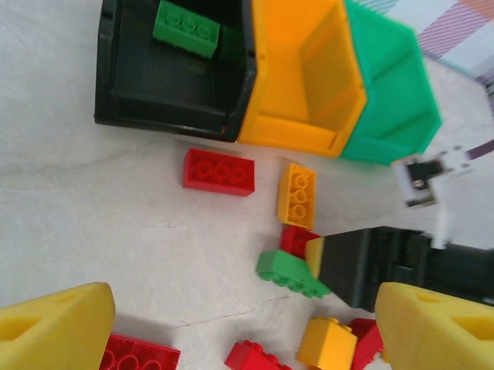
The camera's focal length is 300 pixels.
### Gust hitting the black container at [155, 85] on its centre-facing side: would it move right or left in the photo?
left

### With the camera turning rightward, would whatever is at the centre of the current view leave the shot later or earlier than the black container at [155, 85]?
later

